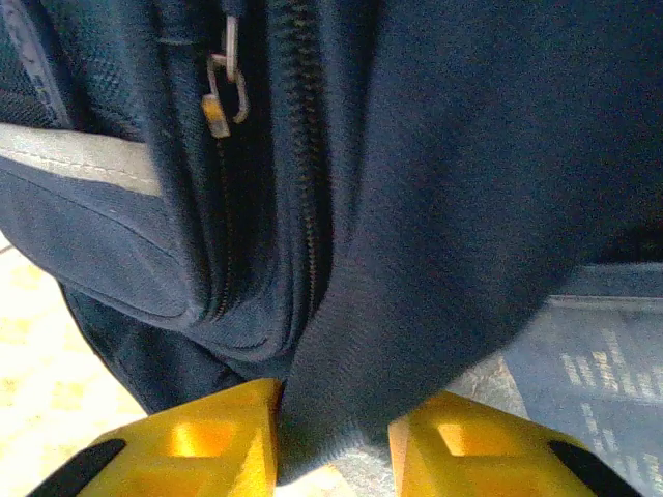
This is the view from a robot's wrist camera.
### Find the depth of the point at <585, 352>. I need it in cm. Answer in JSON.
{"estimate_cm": 8.7}

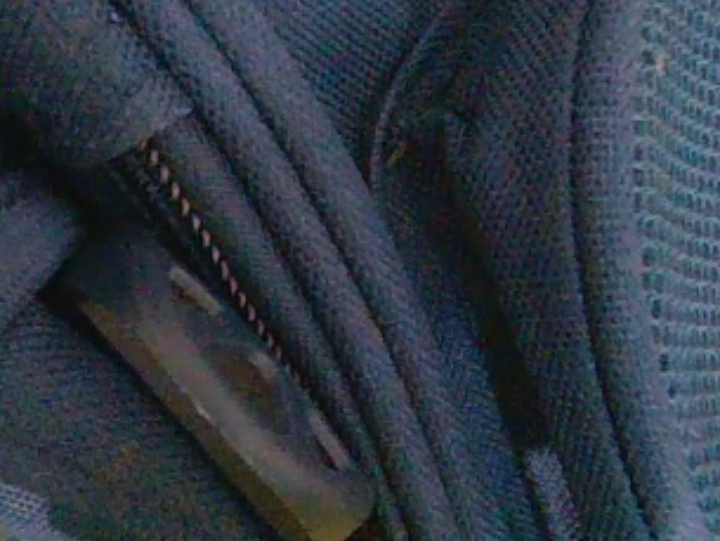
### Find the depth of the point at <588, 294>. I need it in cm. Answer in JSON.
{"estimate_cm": 10.0}

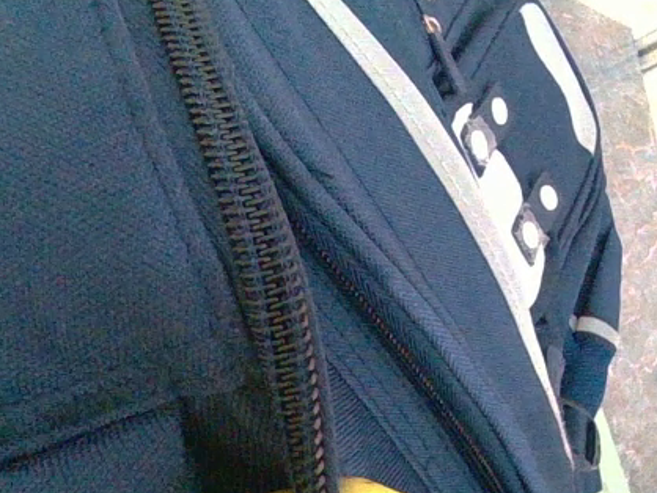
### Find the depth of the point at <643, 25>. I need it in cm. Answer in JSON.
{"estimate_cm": 63.8}

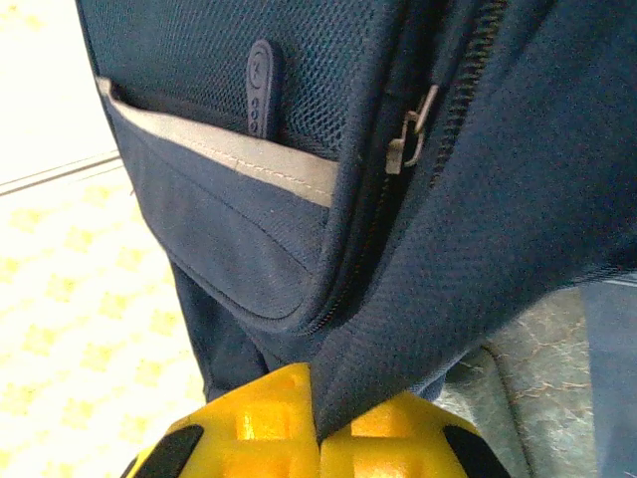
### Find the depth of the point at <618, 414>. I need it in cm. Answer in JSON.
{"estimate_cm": 13.9}

